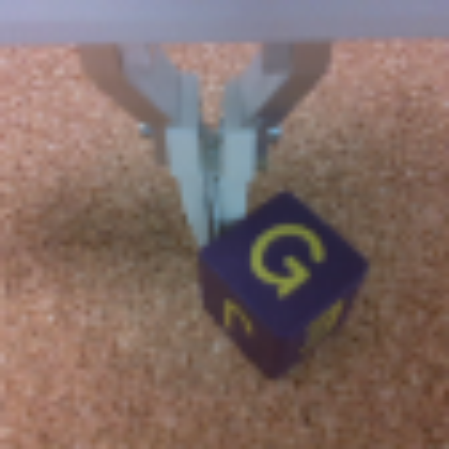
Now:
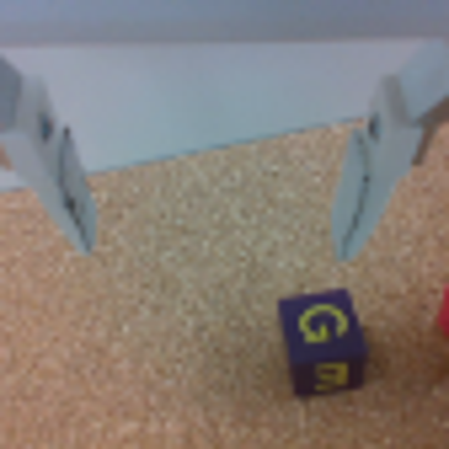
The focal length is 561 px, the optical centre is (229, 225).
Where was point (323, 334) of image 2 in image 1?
moved
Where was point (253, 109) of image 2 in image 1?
out of view
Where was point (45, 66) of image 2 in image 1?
out of view
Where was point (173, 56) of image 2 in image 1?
out of view
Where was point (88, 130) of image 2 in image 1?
out of view
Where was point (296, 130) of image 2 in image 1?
out of view
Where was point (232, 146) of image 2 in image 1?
out of view
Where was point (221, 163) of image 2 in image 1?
out of view
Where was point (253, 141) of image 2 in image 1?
out of view
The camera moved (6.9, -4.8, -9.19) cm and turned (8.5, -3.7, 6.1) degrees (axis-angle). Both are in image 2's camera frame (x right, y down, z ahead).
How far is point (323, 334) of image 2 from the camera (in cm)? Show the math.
Match in image 1: it moved, so can't triangulate
Depth: about 25.3 cm
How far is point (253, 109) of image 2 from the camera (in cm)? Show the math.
Match in image 1: out of view, so can't triangulate
Depth: about 41.8 cm
